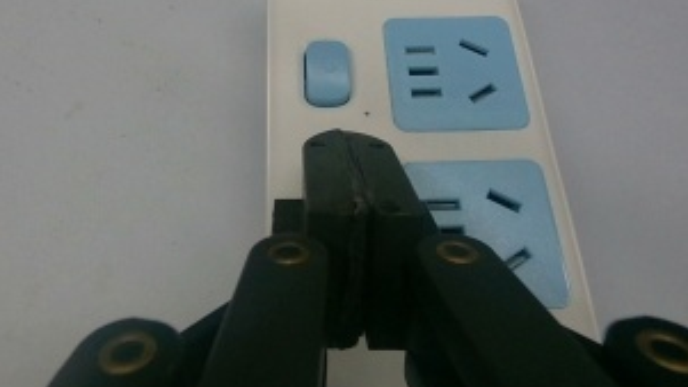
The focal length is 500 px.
At what distance from the camera does the small blue switch at (328, 81) appear? A rough figure will do.
=> 5 inches
